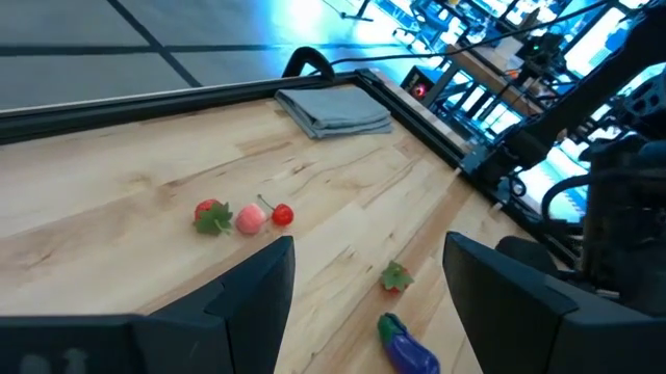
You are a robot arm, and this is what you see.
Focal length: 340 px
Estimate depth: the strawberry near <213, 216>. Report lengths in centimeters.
32.3 cm
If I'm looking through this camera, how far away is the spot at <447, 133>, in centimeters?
83.1 cm
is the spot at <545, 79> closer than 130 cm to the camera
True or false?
false
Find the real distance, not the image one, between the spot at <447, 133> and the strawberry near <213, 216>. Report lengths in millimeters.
663 mm
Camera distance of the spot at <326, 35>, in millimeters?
3607 mm
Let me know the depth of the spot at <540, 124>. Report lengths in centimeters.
60.1 cm
